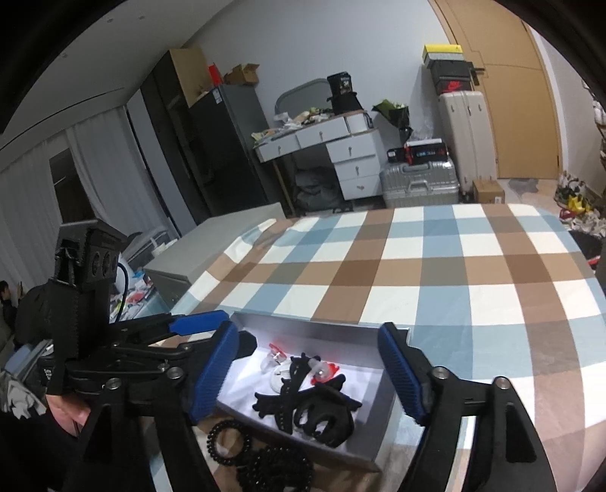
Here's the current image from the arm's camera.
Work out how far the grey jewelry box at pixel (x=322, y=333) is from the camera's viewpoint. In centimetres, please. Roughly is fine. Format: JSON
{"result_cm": 19}
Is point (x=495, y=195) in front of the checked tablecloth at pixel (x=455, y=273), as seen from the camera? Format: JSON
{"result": false}
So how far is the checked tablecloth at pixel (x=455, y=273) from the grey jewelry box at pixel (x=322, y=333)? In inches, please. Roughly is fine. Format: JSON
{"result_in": 8}
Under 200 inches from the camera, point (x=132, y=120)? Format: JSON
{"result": true}
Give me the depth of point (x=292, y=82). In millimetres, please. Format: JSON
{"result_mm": 1668}
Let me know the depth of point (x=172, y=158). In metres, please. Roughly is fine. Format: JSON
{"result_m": 2.25}
